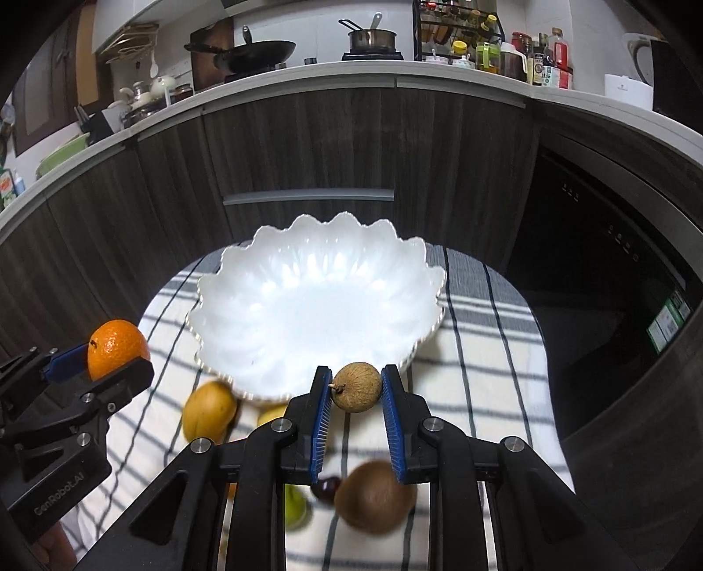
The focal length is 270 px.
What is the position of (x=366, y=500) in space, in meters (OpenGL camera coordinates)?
(0.007, -0.133, -0.147)

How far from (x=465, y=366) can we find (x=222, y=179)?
887mm

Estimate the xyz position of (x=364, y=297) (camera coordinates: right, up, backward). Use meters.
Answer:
(0.011, 0.006, -0.345)

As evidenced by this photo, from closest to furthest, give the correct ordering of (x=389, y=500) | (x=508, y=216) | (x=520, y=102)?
(x=389, y=500) → (x=520, y=102) → (x=508, y=216)

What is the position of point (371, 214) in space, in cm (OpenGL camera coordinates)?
(4.8, 26.9, -80.1)

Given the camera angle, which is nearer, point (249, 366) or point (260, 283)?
point (249, 366)

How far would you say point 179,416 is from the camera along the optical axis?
231 millimetres

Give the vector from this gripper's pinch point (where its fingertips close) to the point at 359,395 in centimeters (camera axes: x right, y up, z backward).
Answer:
(0.0, -0.1, 2.5)

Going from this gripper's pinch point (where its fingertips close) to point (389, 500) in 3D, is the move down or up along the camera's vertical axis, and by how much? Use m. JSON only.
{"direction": "down", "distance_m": 0.097}

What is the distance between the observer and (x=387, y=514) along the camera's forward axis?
0.141 metres

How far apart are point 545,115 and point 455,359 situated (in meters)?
0.677

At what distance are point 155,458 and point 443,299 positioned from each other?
39.8 cm

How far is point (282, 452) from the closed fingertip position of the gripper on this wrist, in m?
0.067

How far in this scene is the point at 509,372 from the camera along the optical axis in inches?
10.24

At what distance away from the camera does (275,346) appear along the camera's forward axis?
0.296 meters

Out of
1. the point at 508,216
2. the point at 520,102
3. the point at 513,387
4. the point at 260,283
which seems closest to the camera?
the point at 513,387

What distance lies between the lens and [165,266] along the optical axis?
990 mm

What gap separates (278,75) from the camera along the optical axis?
500 mm

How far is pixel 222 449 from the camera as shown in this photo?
2.58 inches

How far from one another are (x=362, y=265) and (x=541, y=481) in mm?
340

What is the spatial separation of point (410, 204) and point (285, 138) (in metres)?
0.417

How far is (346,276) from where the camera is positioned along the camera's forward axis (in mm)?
370

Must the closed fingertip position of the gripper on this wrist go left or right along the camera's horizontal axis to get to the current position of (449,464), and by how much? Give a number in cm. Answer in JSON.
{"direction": "right", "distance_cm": 2.2}

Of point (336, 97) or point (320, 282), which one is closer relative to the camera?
point (320, 282)

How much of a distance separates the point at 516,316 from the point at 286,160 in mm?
718

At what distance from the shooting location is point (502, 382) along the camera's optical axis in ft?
0.825

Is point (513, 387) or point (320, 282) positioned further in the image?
point (320, 282)
